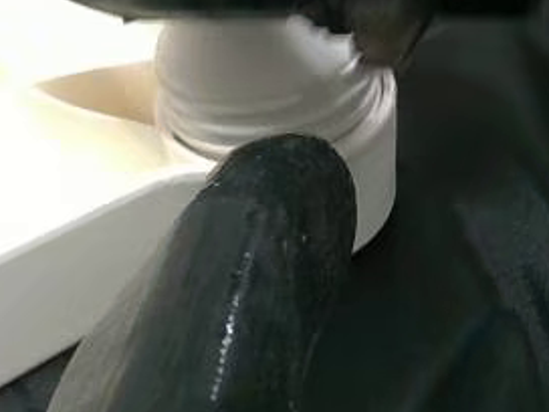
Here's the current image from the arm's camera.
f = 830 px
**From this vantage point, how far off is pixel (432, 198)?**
23.0 cm

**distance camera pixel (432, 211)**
22.7 cm

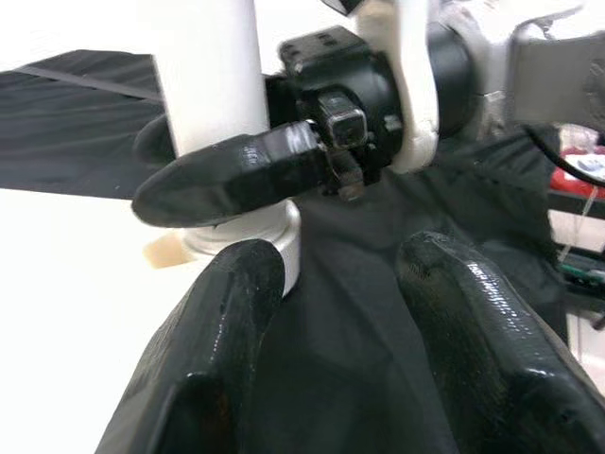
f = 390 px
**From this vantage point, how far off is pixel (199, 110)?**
12.7 cm

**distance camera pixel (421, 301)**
8.5 cm

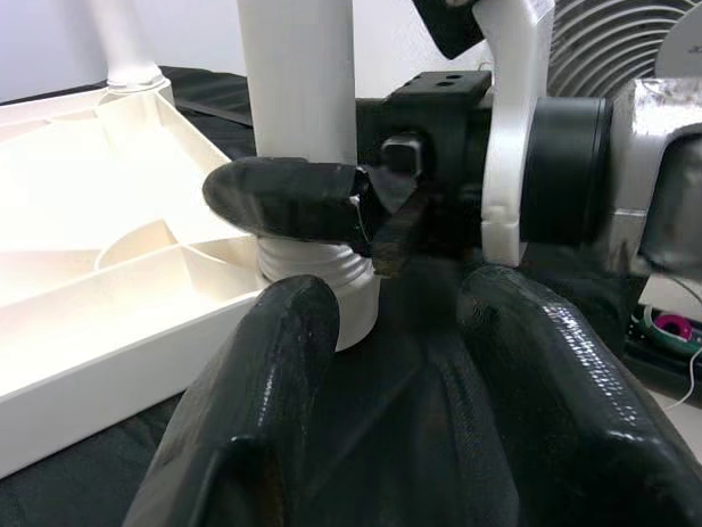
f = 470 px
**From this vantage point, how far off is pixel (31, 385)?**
14.9 cm

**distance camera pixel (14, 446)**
15.7 cm

